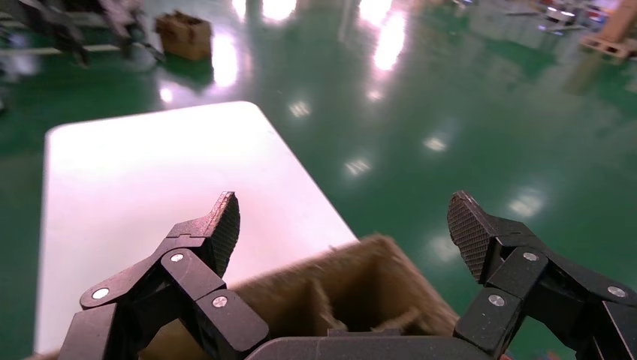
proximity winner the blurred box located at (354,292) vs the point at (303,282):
the point at (303,282)
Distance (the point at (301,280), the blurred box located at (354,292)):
10 cm
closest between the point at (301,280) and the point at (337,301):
the point at (301,280)
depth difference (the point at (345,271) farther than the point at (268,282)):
5 cm
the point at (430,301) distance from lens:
33 cm
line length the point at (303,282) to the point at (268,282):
4 cm
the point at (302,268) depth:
33 cm
